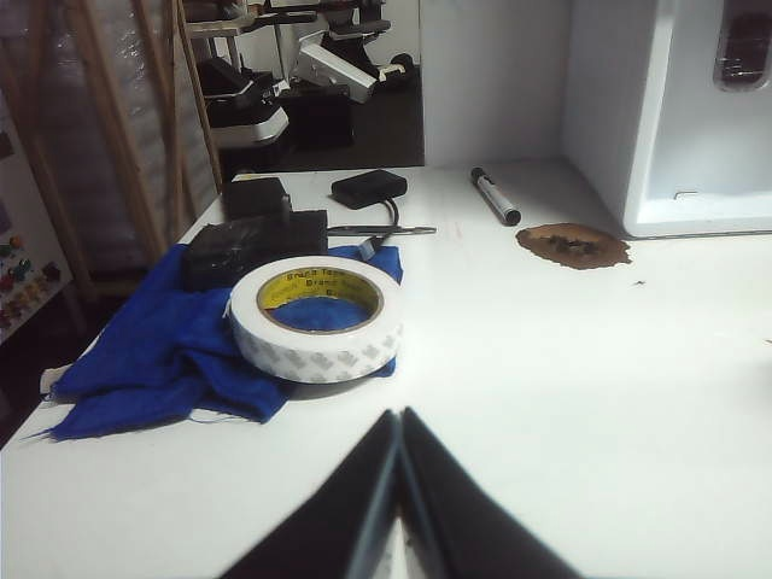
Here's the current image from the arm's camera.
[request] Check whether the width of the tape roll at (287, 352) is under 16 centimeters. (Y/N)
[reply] Y
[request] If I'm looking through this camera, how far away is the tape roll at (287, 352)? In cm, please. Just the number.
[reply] 32.3
